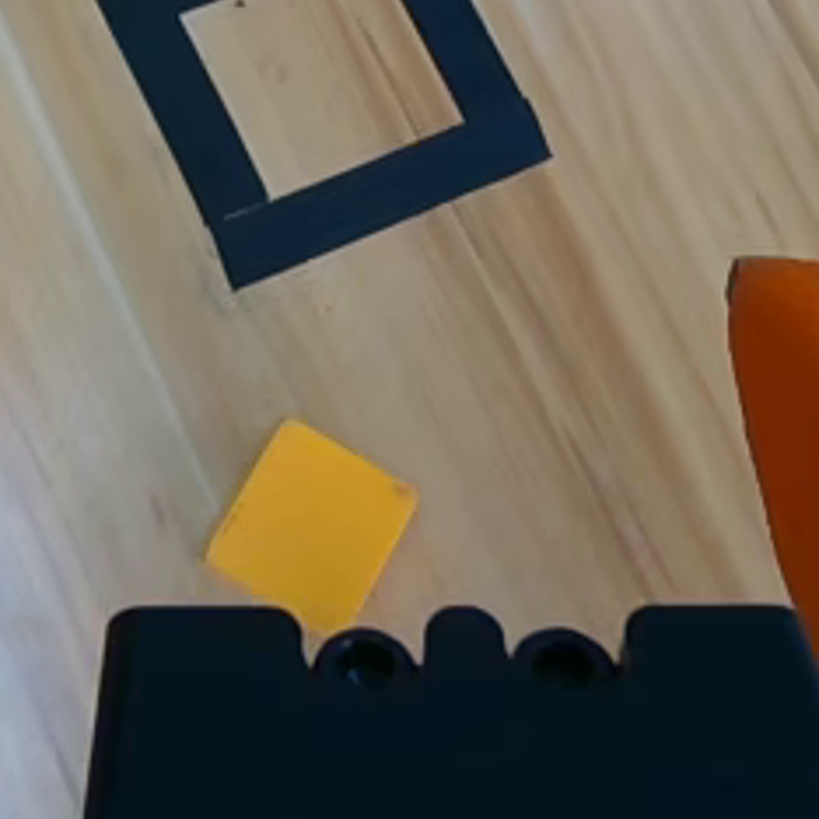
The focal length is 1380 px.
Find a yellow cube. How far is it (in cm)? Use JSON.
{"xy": [313, 526], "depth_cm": 32.7}
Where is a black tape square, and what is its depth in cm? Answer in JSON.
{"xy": [264, 236], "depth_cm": 38.5}
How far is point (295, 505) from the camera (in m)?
0.33
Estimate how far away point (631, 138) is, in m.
0.41
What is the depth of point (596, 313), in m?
0.39
